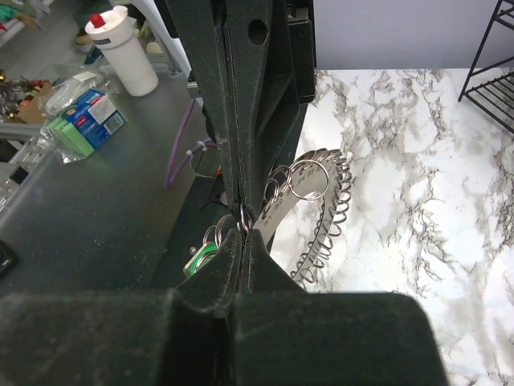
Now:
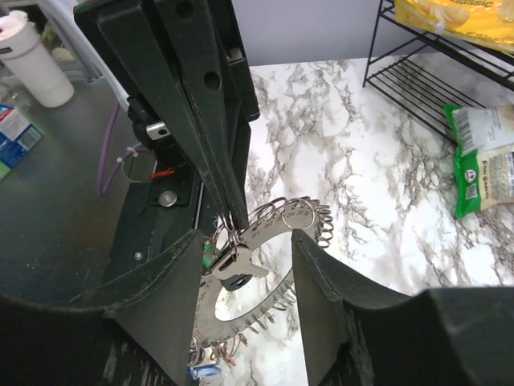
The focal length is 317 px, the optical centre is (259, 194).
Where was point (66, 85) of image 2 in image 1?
[152, 76]
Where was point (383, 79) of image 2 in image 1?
[485, 93]
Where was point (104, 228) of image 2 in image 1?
[165, 217]
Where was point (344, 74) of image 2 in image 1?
[437, 85]
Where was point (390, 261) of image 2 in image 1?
[468, 307]
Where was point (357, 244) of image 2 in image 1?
[429, 280]
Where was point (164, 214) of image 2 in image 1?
[223, 212]
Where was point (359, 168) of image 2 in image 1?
[442, 193]
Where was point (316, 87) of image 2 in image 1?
[403, 97]
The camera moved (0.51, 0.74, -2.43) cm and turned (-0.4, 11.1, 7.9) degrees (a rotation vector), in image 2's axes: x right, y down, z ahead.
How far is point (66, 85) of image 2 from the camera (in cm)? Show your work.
Match in image 1: (152, 76)
Lens distortion: small
With the camera's turn undone = (152, 76) rotated by (0.4, -11.1, -7.9) degrees = (60, 84)
Parallax in x = 60 - 66 = -6 px, too small to triangulate
Depth by eye ≈ 67.7 cm
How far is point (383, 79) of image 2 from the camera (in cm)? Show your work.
Match in image 1: (485, 93)
Lens distortion: small
With the camera's turn undone = (485, 93) rotated by (0.4, -11.1, -7.9) degrees = (389, 78)
Parallax in x = 389 - 383 = 6 px, too small to triangulate
Depth by eye ≈ 61.4 cm
